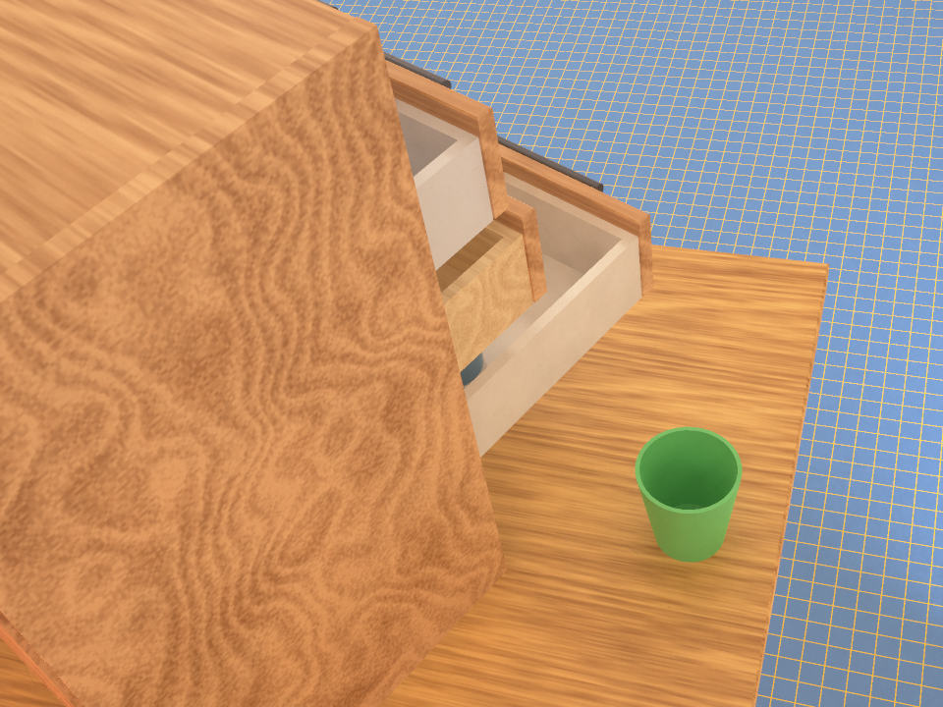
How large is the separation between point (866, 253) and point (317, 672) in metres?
1.507

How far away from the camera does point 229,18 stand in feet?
1.842

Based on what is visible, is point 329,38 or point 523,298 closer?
point 329,38

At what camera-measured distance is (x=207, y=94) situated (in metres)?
0.525

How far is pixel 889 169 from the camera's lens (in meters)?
2.133

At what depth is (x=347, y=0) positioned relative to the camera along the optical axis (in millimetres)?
2729

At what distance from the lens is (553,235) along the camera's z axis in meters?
0.916

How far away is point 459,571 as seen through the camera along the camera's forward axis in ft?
2.733

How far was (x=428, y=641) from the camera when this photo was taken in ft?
2.777

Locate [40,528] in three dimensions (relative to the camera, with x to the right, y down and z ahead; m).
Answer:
(-0.184, 0.075, 0.524)

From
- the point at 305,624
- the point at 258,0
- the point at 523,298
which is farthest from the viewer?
the point at 523,298

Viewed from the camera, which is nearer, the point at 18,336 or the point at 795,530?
the point at 18,336

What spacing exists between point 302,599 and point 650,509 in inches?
10.06

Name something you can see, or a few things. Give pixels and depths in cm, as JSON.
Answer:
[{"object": "cup", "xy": [689, 484], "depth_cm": 88.4}]

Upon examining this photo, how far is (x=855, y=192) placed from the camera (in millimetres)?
2108

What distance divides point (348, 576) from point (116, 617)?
0.172 metres

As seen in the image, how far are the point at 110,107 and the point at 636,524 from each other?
51.6 cm

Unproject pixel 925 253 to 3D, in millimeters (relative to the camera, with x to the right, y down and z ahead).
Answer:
(739, -162, 1994)
